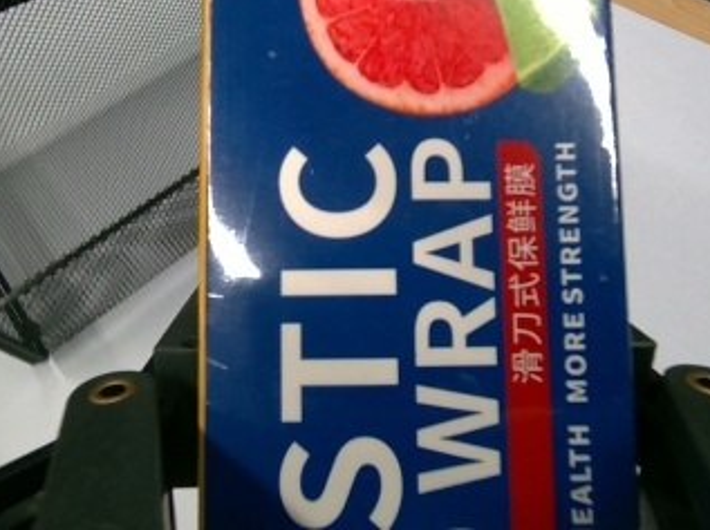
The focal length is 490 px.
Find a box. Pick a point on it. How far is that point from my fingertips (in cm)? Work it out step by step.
Where the fingertips would meet: at (378, 289), depth ≈ 11.2 cm
Box: at (419, 285), depth ≈ 6.7 cm
Ahead = object depth - fingertip depth = 6.7 - 11.2 = -4.5 cm
Right of the fingertips ≈ 0.2 cm
Down from the fingertips ≈ -0.3 cm
Distance = sqrt(ahead^2 + right^2 + down^2) = sqrt((-4.5)^2 + 0.2^2 + (-0.3)^2) = 4.5 cm
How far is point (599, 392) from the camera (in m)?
0.07
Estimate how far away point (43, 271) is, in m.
0.20
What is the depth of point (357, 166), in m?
0.07
